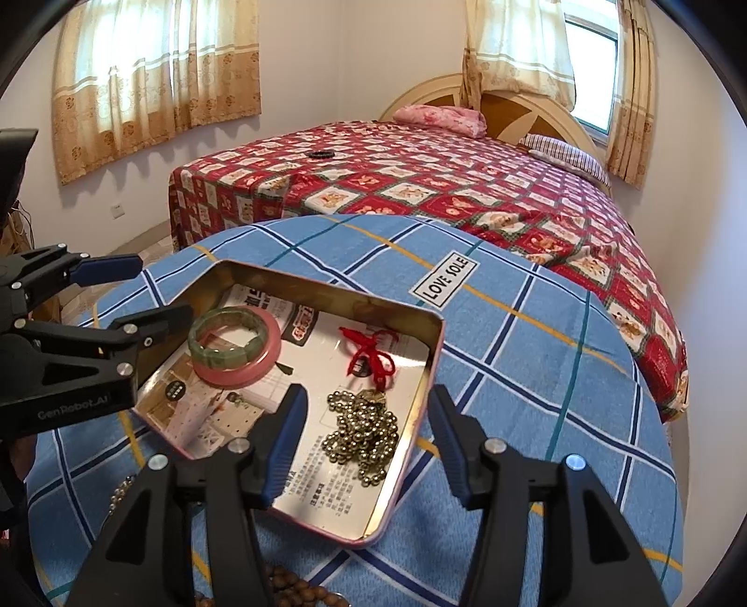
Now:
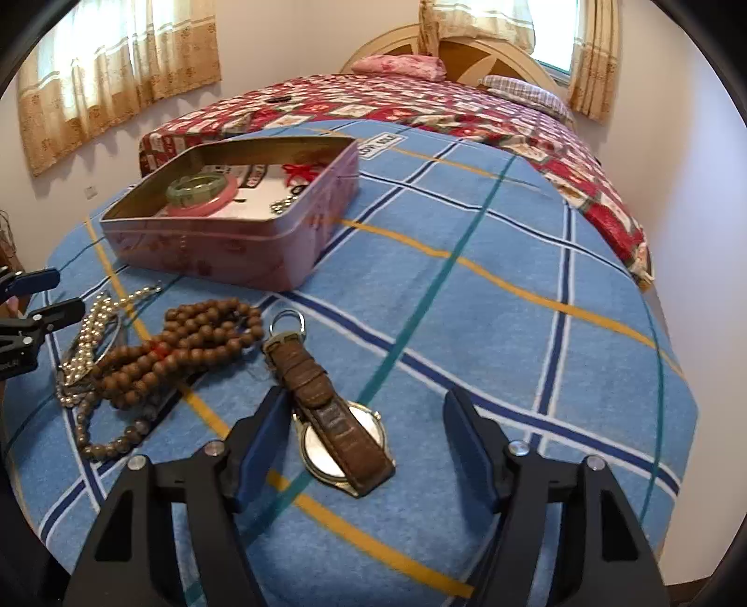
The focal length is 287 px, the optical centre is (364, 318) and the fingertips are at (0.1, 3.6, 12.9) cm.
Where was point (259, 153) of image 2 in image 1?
[308, 294]
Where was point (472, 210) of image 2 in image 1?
[552, 414]
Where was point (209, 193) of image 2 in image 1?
[245, 357]
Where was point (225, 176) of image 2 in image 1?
[263, 318]
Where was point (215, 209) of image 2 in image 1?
[253, 379]
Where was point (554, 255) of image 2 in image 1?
[616, 470]
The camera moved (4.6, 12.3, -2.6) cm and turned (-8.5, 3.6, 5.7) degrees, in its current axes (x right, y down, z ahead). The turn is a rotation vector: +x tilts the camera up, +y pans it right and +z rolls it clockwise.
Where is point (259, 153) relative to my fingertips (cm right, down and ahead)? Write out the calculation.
Same point in image 1: (308, 294)
Lens distortion: too large to triangulate
Estimated depth ≈ 24.6 cm
Right of the camera ≈ -10.9 cm
Down from the camera ≈ -17.0 cm
Offset = (right, down, depth) - fingertips = (-10.9, -17.0, 24.6) - (0.1, 3.6, 12.9) = (-11.0, -20.6, 11.7) cm
If I closed now, would that point be between the fingertips? no
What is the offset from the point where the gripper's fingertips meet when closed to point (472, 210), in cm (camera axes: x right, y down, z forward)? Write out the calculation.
Same point in image 1: (552, 414)
Lens distortion: too large to triangulate
Estimated depth ≈ 21.6 cm
Right of the camera ≈ 9.0 cm
Down from the camera ≈ -9.0 cm
Offset = (right, down, depth) - fingertips = (9.0, -9.0, 21.6) - (0.1, 3.6, 12.9) = (8.9, -12.6, 8.7) cm
If I closed now, would that point be between the fingertips? no
